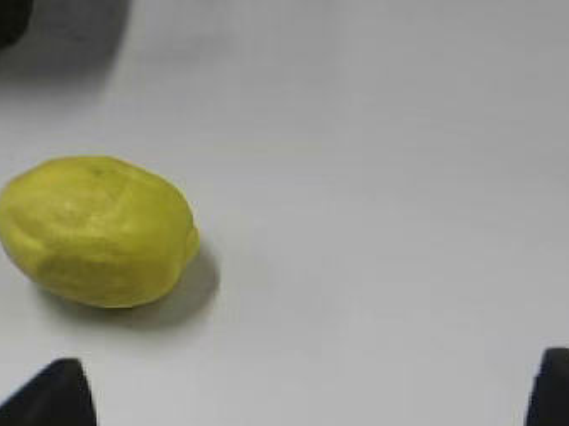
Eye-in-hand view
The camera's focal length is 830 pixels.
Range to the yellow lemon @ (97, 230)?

In camera coordinates, the yellow lemon @ (97, 230) has a depth of 35.0 centimetres.

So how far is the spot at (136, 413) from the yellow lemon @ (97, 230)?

Straight-line distance, the spot at (136, 413) to the yellow lemon @ (97, 230): 8.0 centimetres.

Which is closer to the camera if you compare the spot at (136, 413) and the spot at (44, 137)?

When the spot at (136, 413) and the spot at (44, 137) are compared by distance to the camera, the closer is the spot at (136, 413).

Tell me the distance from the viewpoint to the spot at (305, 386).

The estimated depth of the spot at (305, 386) from the camera is 36.2 centimetres.

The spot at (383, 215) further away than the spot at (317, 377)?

yes

